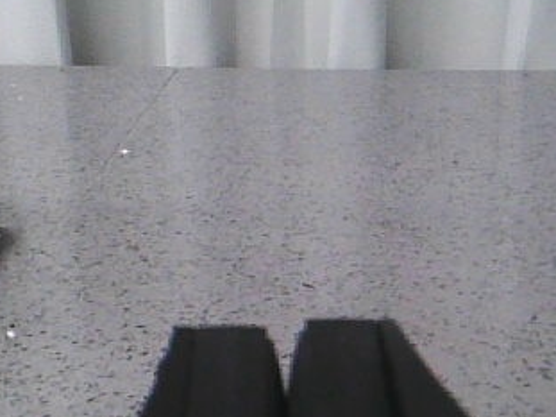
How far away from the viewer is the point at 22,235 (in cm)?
42.0

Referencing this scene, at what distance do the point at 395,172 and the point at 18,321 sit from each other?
0.230 meters

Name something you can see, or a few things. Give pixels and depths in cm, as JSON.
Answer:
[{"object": "bench", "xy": [503, 226], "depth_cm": 42.7}]

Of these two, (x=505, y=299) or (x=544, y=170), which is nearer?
(x=505, y=299)

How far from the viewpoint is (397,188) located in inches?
18.54

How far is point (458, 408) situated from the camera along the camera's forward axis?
8.6 cm

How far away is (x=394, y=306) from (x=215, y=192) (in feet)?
0.474

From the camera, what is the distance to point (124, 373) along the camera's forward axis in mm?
316

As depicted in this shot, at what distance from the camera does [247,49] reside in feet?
2.440

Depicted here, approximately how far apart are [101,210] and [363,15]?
13.04 inches

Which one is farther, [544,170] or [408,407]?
[544,170]

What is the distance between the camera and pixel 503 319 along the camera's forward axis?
0.348 m

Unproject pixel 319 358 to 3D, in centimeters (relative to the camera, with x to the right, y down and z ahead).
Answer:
(0.5, 1.7, 9.9)

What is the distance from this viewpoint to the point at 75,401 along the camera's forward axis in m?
0.301

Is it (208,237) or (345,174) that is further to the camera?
(345,174)

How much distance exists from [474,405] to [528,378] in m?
0.027

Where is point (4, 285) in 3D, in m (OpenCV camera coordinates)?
(-0.116, 0.032, 0.376)

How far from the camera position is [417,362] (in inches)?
3.75
